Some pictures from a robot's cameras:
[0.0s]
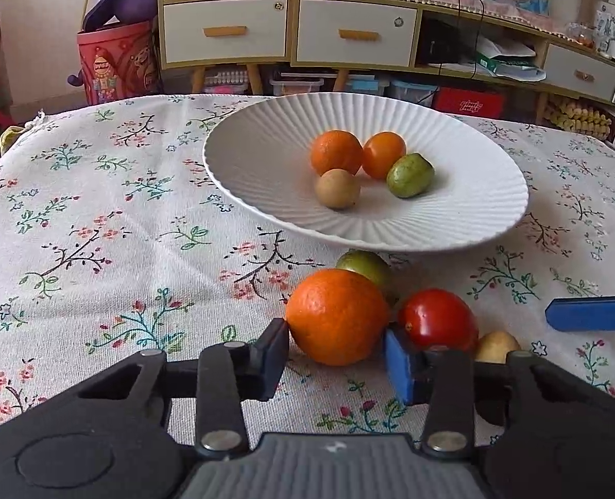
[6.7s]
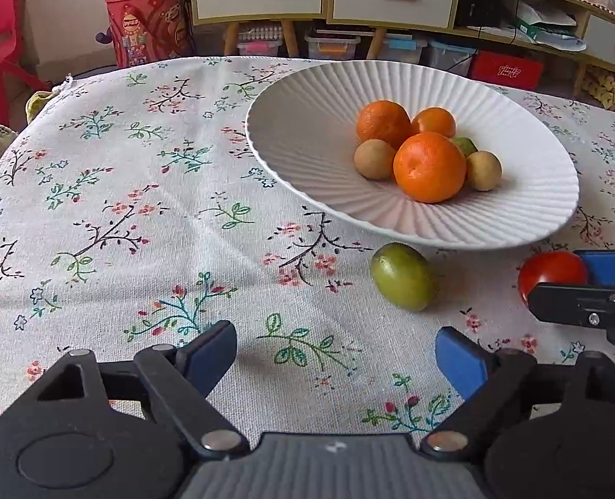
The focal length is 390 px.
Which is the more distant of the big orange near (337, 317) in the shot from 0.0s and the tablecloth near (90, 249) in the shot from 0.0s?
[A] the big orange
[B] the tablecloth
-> B
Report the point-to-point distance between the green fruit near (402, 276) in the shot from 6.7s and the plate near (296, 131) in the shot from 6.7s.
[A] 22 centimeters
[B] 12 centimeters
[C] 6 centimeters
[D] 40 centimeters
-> B
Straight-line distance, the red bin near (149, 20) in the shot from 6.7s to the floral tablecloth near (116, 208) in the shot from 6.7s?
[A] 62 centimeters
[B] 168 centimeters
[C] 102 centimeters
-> C
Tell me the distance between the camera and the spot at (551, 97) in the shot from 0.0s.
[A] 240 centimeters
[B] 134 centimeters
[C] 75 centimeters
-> B
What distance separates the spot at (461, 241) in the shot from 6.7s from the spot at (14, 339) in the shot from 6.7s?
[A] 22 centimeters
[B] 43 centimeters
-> A
